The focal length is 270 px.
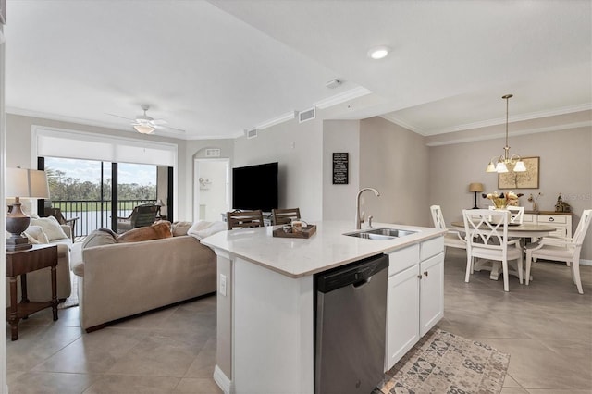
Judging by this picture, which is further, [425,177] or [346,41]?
[425,177]

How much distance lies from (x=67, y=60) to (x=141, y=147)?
11.5ft

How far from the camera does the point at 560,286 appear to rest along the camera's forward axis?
3555 millimetres

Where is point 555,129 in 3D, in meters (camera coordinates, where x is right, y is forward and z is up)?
(4.68, 4.82, 1.23)

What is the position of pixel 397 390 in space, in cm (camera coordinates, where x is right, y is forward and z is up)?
(64, 168, -122)

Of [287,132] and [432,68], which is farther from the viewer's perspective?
[287,132]

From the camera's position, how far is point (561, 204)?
4785 mm

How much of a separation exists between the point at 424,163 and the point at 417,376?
17.6 feet

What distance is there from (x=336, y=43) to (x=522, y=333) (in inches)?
116

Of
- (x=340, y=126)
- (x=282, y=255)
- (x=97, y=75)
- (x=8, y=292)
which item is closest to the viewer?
(x=282, y=255)

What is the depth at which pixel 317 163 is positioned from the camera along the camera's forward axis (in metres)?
4.56

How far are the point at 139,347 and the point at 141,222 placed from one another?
4.40 meters

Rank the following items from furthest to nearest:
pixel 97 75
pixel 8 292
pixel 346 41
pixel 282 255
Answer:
pixel 97 75 > pixel 8 292 > pixel 346 41 > pixel 282 255

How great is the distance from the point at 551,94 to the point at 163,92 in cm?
572

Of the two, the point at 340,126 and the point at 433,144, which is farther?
the point at 433,144

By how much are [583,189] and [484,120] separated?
1979 mm

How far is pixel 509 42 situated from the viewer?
2.04 meters

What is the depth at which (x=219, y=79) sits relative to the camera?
3.50 m

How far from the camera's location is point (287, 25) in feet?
6.13

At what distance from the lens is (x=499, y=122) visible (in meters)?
5.17

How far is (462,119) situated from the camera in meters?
5.25

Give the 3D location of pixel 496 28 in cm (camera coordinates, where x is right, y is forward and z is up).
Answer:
(141, 188, 119)

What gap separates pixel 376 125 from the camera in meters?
4.72
